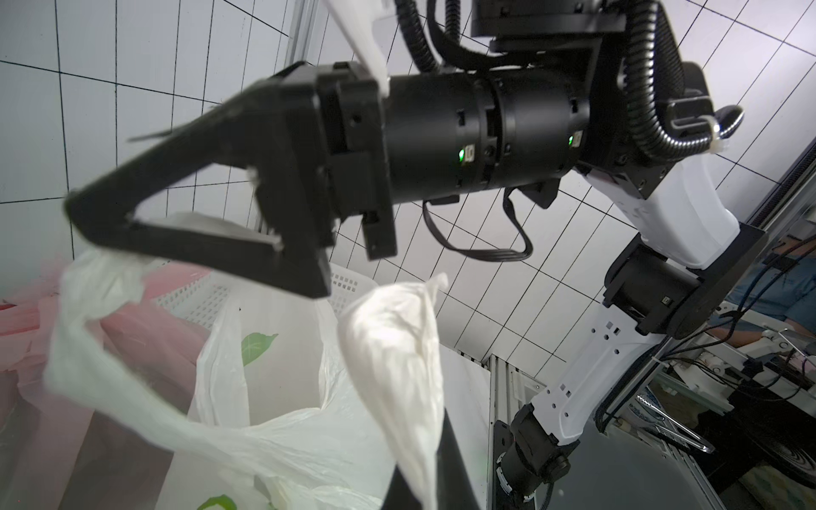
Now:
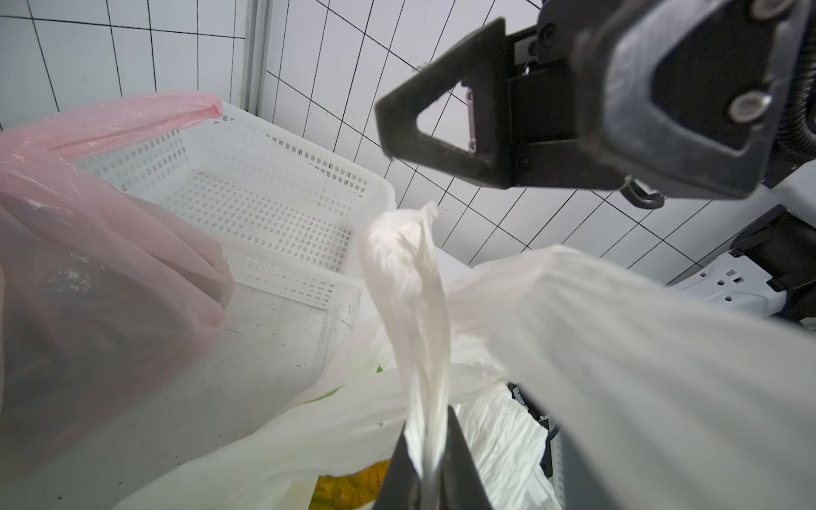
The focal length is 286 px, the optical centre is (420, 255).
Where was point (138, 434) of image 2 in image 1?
out of view
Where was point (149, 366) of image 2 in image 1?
[168, 457]
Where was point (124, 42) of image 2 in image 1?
[173, 197]
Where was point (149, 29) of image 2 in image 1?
[194, 186]
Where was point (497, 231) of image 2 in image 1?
[474, 313]
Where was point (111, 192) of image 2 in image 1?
[168, 317]
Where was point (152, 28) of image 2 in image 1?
[196, 185]
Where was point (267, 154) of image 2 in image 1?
hidden
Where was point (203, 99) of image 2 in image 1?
hidden
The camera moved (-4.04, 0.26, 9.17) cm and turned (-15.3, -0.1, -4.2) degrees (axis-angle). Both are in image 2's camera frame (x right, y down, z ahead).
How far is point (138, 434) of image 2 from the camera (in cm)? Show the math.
Match in image 1: out of view, so can't triangulate
Estimated depth ≈ 24.4 cm
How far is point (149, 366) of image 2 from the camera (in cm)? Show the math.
Match in image 1: (168, 457)
Lens distortion: small, but non-square pixels can throw off triangulation
Estimated depth ≈ 24.6 cm
